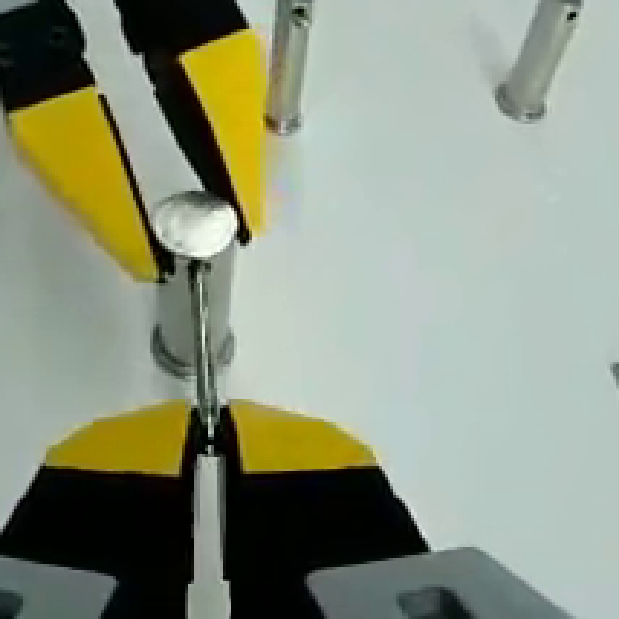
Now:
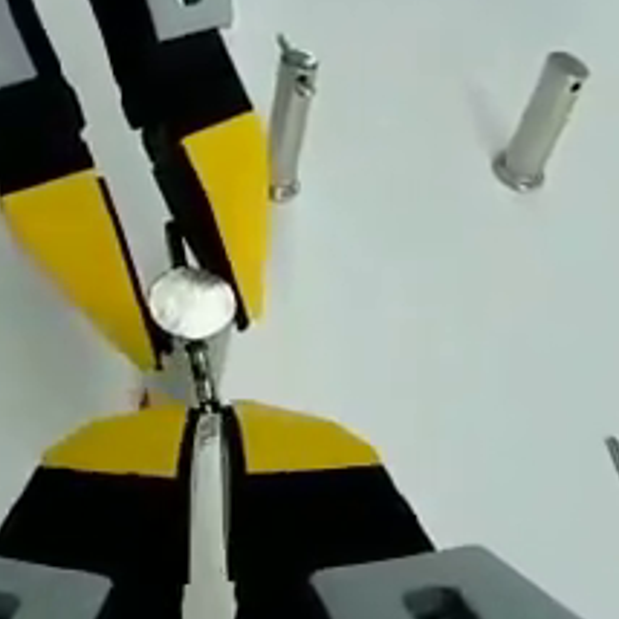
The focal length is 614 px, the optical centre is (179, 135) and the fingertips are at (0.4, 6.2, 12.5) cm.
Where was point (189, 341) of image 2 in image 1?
[192, 260]
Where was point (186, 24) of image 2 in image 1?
out of view
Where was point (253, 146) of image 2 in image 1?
[250, 67]
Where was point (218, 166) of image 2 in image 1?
[216, 85]
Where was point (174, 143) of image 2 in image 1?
[173, 61]
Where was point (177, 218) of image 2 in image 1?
[178, 136]
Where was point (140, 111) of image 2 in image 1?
[140, 37]
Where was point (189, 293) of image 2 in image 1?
[192, 215]
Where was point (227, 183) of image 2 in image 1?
[225, 102]
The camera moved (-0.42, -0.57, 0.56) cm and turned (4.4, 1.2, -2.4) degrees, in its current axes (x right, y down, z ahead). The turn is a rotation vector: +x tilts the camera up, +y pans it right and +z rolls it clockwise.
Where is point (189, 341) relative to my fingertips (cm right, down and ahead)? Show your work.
In image 1: (192, 260)
Lens distortion: too large to triangulate
Depth by eye ≈ 12.6 cm
Right of the camera ≈ 0.2 cm
Down from the camera ≈ 4.4 cm
Offset = (right, down, depth) − fingertips = (0.2, 4.4, 12.6) − (0.4, 6.2, 12.5) = (-0.2, -1.8, 0.1) cm
Between the fingers? maybe
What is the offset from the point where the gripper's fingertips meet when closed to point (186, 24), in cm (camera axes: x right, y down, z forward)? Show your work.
In image 1: out of view, so can't triangulate
Depth by eye ≈ 14.2 cm
Right of the camera = (x − centre x) × depth / focal length = (186 − 179) × 14.2 / 614 = 0.2 cm
Down from the camera = (y − centre y) × depth / focal length = (24 − 135) × 14.2 / 614 = -2.6 cm
Offset = (right, down, depth) − fingertips = (0.2, -2.6, 14.2) − (0.4, 6.2, 12.5) = (-0.2, -8.8, 1.7) cm
Between the fingers? no
